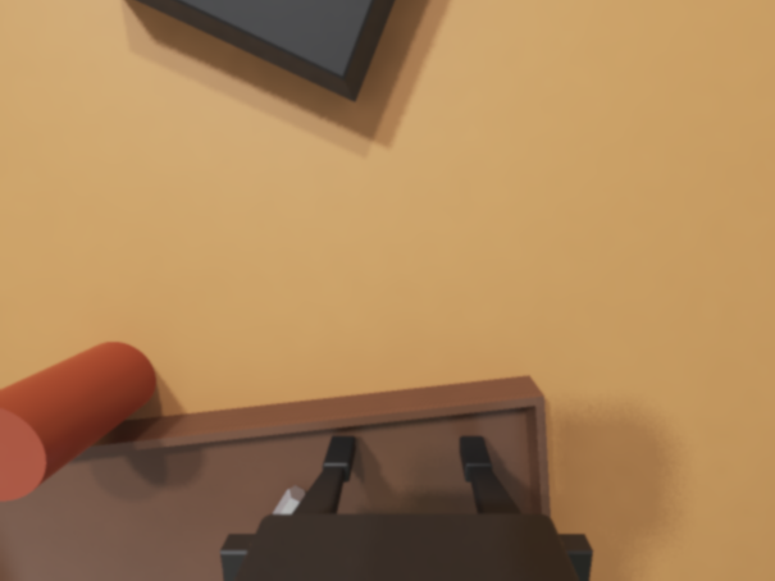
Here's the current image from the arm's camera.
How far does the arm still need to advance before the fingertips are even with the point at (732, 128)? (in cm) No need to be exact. Looks like 1 cm.
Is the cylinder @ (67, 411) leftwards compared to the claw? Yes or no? yes
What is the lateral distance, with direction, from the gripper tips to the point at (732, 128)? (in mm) Should be 122 mm to the right.
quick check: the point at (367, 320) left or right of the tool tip Left, no doubt.
